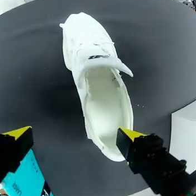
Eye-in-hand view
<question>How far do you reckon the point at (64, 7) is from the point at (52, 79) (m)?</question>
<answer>Just about 0.20 meters.</answer>
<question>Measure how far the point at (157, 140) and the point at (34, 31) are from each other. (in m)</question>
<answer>Around 0.31 meters, point to point.</answer>
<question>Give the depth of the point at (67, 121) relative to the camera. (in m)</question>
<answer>The point at (67, 121) sits about 0.26 meters away.</answer>
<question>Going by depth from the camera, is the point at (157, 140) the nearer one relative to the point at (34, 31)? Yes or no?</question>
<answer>Yes</answer>
